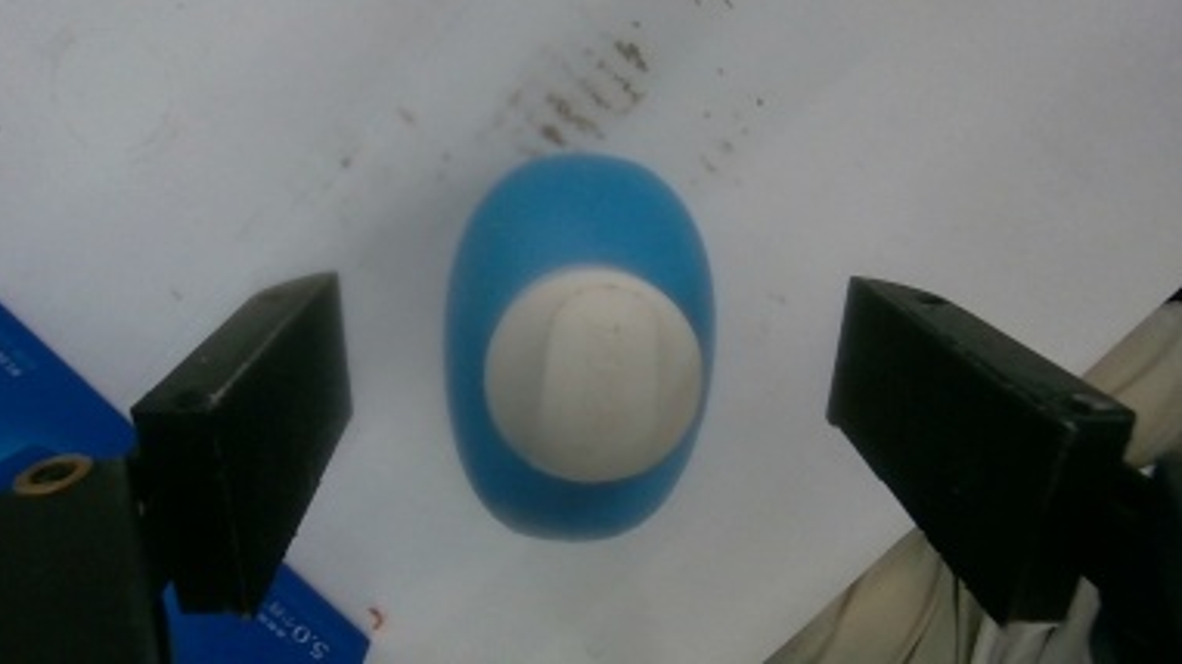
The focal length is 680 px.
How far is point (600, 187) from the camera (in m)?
0.128
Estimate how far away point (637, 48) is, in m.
0.272
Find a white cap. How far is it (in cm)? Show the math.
Position in the image: (584, 367)
Endpoints: (485, 375), (702, 375)
Apparent size = 702 - 485 = 217 px
Physical size ≈ 3.2 cm
Depth = focal length * physical size / apparent size = 680 * 3.2 / 217 = 10.0 cm
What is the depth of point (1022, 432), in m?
0.071
